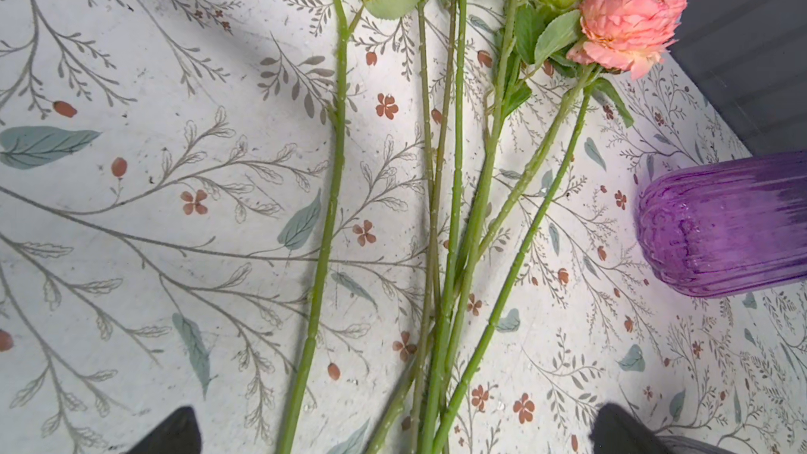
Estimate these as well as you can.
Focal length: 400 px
Question: Where would you grab the purple-blue vase seen at 742,225, its right or left side, to pull it in toward the middle of the image?
Answer: left

Question: Using only one horizontal arrow key, which one, left or right, walks a crosshair from the purple-blue vase seen at 742,225 onto the stem seen at 345,27?
Answer: left

Question: After turning the picture upside down, would the purple-blue vase seen at 742,225 end up nearer the top edge than the stem seen at 345,27?
Answer: yes

Question: Which has less clearance from the photo's top edge, the purple-blue vase seen at 742,225 or the stem seen at 345,27?
Answer: the stem

